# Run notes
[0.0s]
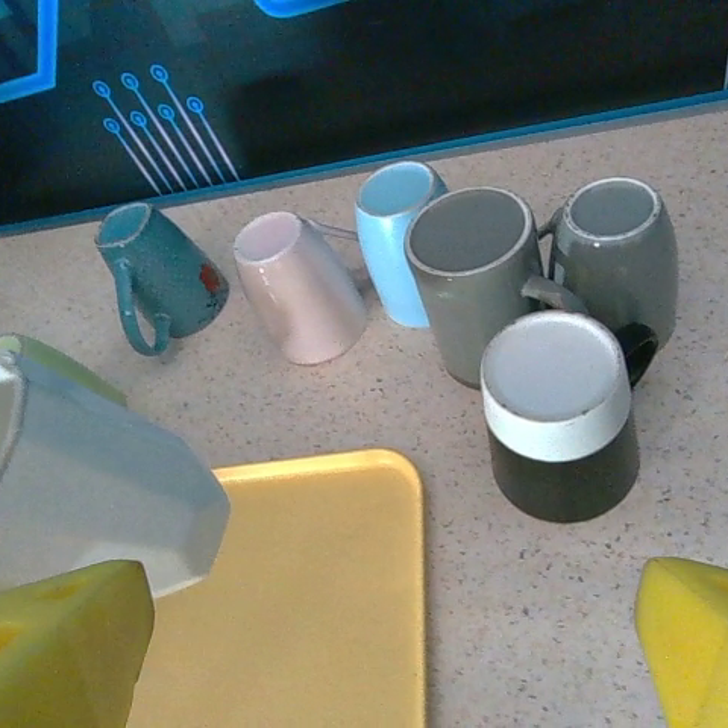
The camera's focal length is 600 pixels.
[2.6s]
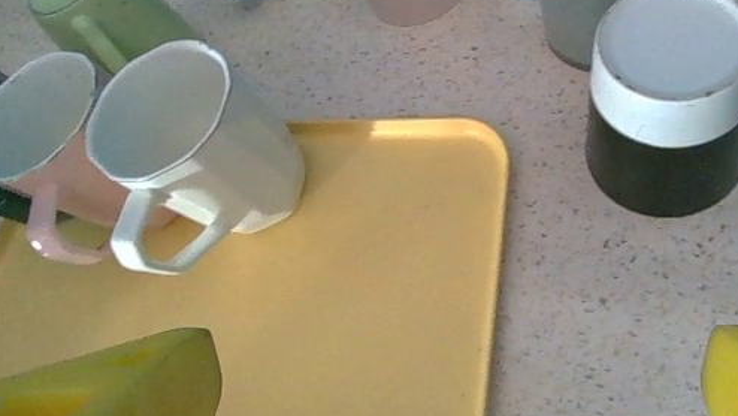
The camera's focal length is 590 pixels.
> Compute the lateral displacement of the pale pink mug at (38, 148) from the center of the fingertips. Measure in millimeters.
240 left
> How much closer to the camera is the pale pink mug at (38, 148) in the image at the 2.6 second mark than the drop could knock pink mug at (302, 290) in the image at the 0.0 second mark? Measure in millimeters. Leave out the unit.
87
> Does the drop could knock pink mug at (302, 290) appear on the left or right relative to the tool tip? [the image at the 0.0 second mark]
left
